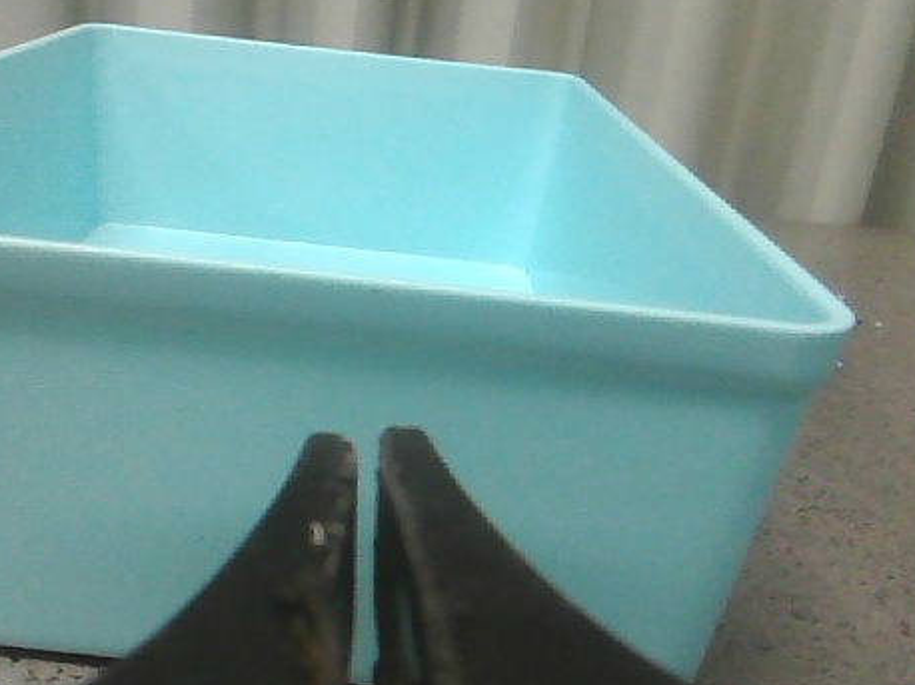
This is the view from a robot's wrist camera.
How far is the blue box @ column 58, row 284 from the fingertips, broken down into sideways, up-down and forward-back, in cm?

left 5.7, up 0.3, forward 7.9

